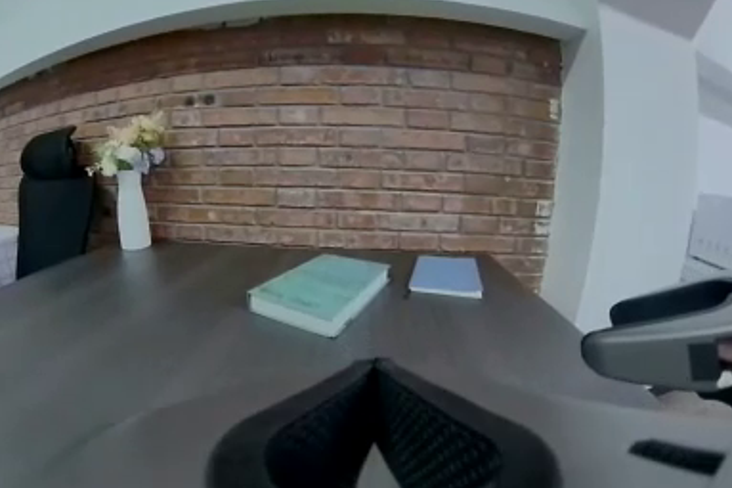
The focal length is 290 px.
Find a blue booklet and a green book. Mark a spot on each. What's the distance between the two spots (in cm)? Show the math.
Blue booklet: at (440, 276), depth ≈ 62.5 cm
Green book: at (318, 297), depth ≈ 45.7 cm
Difference in the image plane ≈ 24.1 cm
Depth difference = 62.5 - 45.7 = 16.8 cm
Distance = sqrt(difference in the image plane^2 + depth difference^2) = sqrt(24.1^2 + 16.8^2) = 29.4 cm
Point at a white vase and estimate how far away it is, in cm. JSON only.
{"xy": [130, 205], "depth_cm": 70.8}
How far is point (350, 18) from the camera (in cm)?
71.2
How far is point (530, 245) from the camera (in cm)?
82.9
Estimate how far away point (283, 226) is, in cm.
82.8
